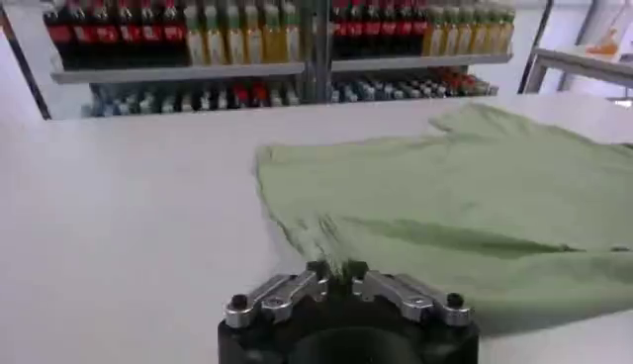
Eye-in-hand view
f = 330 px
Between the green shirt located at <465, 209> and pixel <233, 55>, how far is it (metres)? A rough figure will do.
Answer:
1.13 metres.
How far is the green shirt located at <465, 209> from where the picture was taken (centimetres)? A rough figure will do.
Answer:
38 centimetres.
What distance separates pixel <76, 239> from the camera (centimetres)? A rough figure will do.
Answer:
32 centimetres.
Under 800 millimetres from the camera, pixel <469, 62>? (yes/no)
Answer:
No.
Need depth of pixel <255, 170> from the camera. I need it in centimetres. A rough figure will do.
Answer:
45 centimetres.
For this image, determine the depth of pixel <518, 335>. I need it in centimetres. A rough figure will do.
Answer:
24 centimetres.
